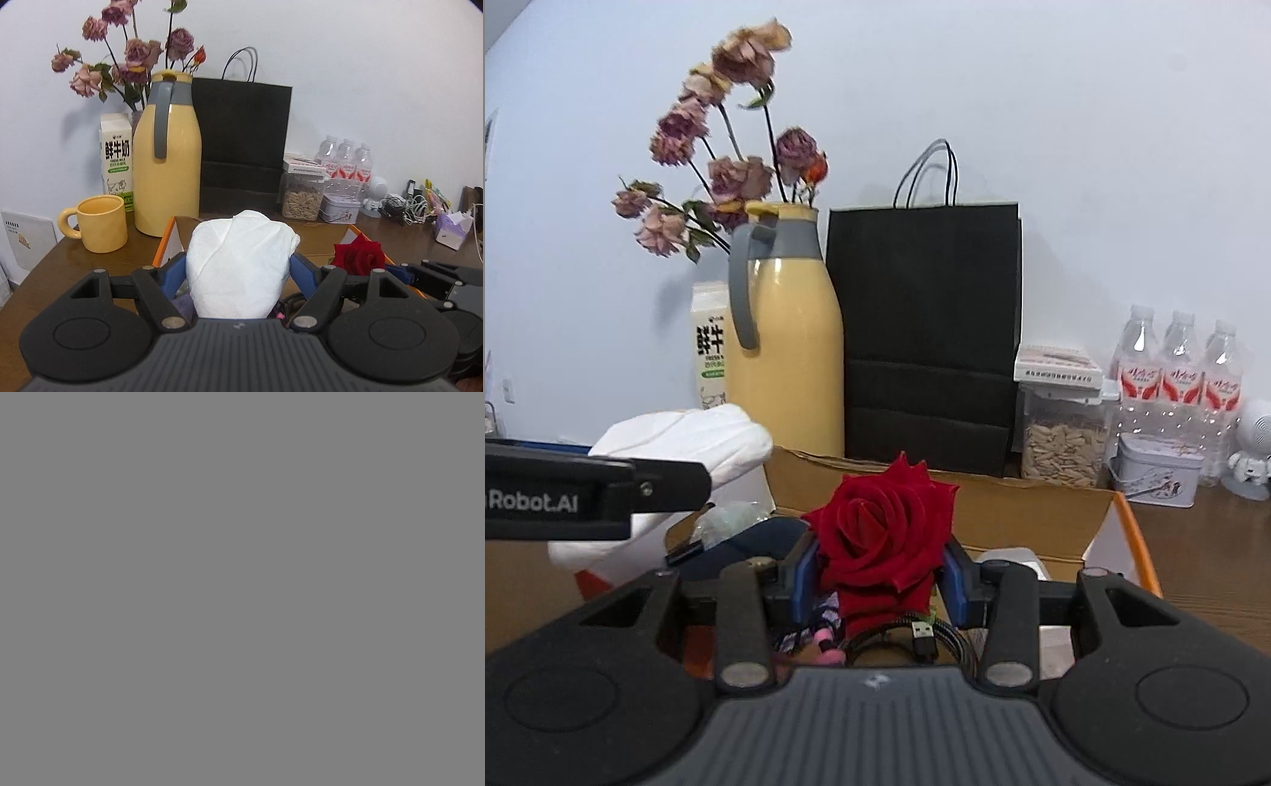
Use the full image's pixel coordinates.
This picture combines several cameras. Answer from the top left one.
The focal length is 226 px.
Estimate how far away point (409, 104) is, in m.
0.588
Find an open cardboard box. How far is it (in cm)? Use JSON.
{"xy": [317, 238], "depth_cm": 40.0}
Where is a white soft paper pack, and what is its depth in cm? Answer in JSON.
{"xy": [239, 265], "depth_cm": 12.3}
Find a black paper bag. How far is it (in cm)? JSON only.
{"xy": [242, 135], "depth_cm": 50.9}
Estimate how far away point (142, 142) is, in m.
0.359
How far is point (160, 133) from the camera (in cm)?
32.2
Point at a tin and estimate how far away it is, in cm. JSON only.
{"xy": [340, 208], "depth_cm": 55.9}
